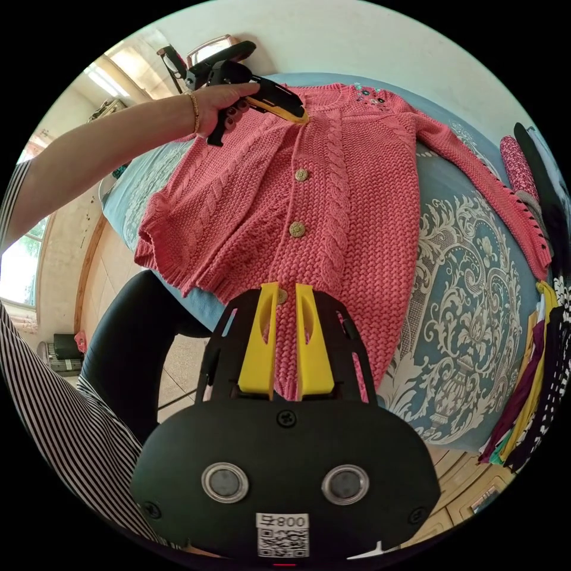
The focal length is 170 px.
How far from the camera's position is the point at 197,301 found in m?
0.20

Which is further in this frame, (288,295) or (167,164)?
(167,164)

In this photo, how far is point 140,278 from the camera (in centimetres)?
24.1

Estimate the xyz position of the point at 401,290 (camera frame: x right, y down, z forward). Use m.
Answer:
(0.111, 0.001, 0.139)

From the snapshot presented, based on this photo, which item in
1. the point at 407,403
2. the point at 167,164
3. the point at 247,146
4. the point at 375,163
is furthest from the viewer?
the point at 167,164

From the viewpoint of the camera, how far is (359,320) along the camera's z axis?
146 mm

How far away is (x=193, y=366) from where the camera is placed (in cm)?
74.5

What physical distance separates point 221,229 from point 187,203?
0.10m

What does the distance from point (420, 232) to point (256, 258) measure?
0.20m

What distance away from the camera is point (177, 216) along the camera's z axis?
218 millimetres

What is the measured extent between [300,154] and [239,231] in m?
0.15

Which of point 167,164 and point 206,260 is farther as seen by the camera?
point 167,164

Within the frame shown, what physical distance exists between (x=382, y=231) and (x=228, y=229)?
179 mm

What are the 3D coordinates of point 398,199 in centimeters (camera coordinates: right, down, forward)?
(13.1, -10.6, 15.1)

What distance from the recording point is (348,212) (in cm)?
16.4

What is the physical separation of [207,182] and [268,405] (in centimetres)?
29.7

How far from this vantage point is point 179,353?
77.3 cm

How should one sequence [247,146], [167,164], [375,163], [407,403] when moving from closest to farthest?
[407,403] → [375,163] → [247,146] → [167,164]

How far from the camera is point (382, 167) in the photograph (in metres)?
0.16

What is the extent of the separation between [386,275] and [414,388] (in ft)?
0.43

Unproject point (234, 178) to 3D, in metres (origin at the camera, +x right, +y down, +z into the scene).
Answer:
(-0.077, -0.164, 0.205)

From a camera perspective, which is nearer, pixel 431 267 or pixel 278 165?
pixel 431 267

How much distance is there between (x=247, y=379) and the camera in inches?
2.38
